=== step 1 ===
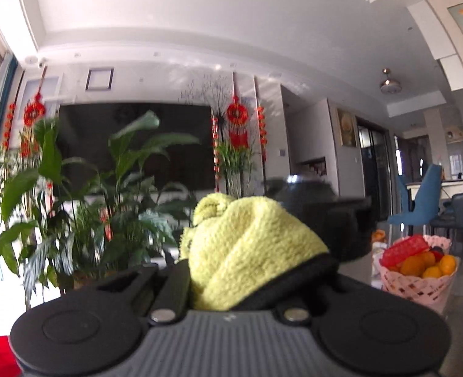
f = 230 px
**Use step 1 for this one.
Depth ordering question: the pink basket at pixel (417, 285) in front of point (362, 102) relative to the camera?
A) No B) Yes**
B

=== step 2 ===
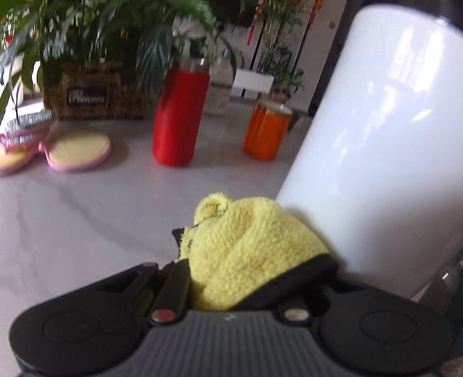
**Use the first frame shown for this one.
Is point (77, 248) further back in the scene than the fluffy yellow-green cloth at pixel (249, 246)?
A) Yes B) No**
A

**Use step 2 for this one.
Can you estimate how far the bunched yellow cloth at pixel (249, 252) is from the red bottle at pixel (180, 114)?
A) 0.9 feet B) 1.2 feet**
A

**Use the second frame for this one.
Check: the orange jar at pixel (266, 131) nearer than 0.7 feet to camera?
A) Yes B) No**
B

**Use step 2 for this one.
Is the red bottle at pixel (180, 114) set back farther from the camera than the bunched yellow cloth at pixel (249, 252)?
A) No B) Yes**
B

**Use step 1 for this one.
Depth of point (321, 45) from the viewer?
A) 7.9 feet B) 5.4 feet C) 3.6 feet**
A

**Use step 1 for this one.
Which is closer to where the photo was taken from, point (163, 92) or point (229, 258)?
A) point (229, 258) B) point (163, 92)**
A

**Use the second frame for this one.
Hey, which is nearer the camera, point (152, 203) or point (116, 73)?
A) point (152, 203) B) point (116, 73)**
A

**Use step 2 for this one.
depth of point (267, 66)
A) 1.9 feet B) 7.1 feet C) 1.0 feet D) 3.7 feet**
B

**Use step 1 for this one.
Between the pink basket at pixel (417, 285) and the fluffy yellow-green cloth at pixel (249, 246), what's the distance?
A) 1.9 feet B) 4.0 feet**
A

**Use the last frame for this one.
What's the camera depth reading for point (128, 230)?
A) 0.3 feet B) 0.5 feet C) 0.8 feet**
C

